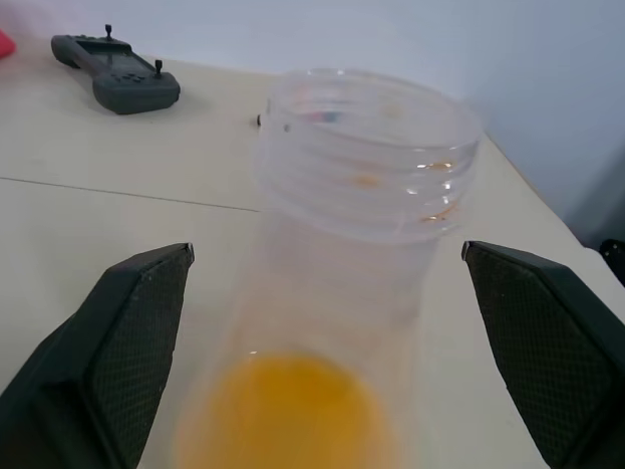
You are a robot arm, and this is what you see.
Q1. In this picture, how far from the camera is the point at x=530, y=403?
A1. Close to 7.3 cm.

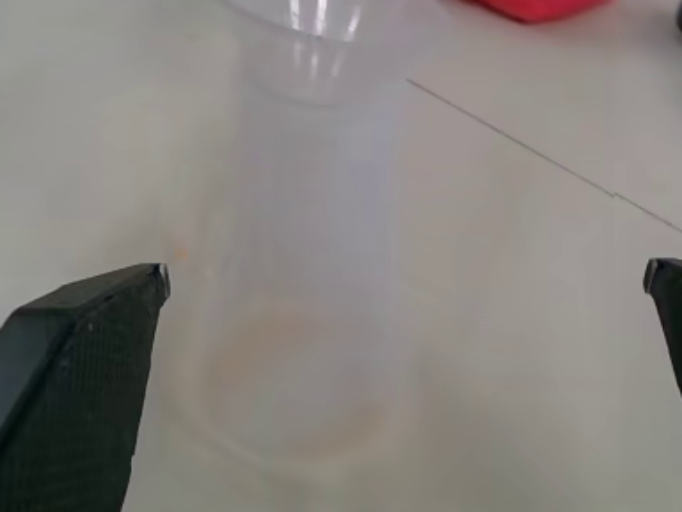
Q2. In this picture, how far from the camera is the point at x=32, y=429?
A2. Close to 6.3 cm.

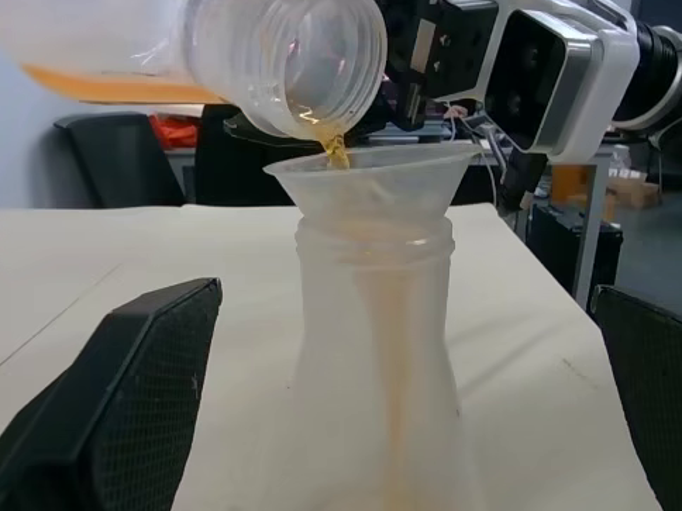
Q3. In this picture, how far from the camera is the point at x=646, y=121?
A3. Close to 29.9 cm.

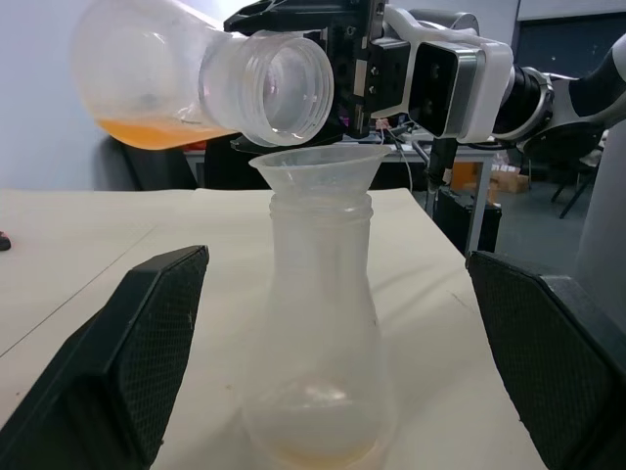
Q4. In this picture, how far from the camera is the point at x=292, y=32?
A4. Close to 16.9 cm.

